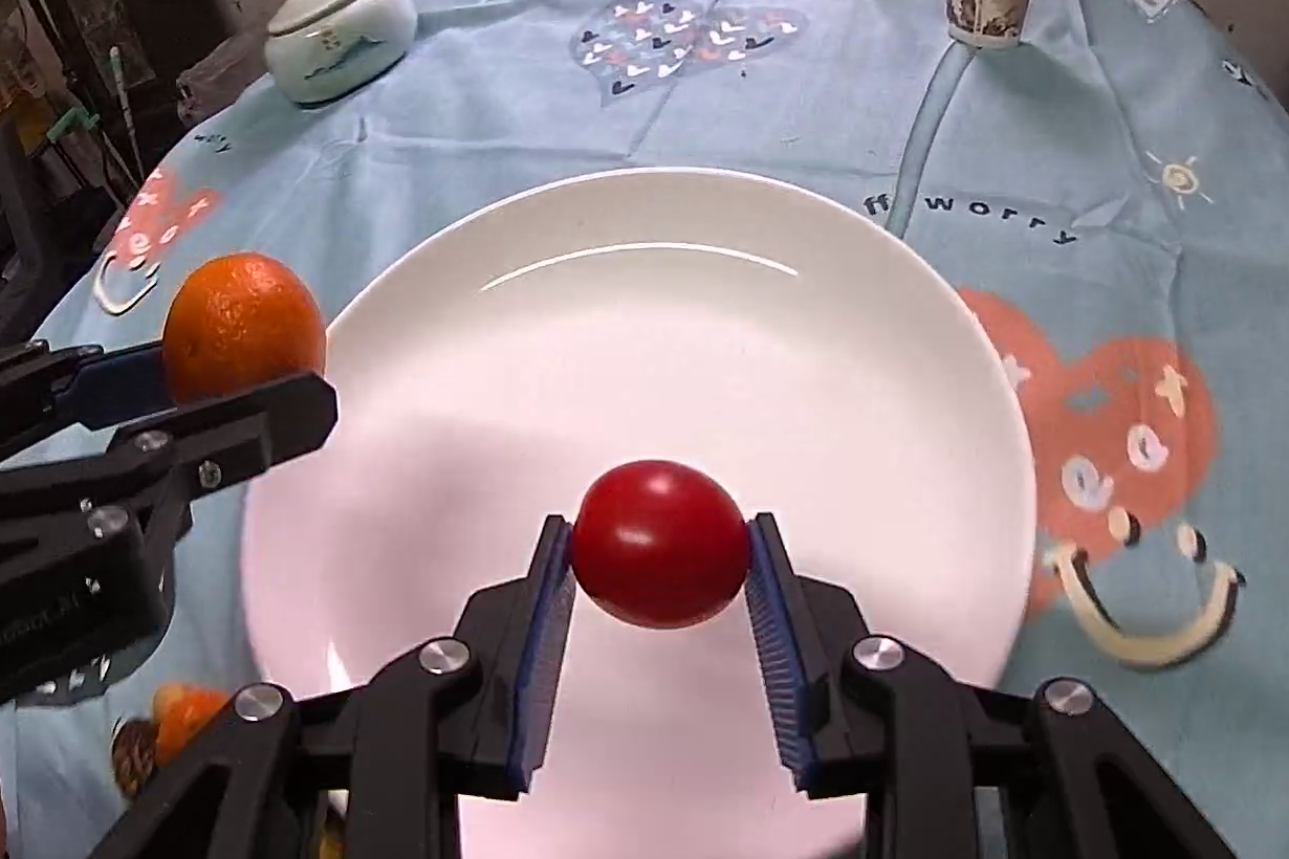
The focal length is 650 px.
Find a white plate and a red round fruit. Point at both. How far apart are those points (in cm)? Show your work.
White plate: pixel (738, 327), depth ≈ 23.6 cm
Red round fruit: pixel (657, 535), depth ≈ 10.5 cm
Gap across the image ≈ 5.2 cm
Depth gap = 23.6 - 10.5 = 13.1 cm
Total distance = sqrt(gap across the image^2 + depth gap^2) = sqrt(5.2^2 + 13.1^2) = 14.1 cm
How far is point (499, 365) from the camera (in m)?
0.245
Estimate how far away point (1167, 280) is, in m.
0.215
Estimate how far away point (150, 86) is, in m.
1.099
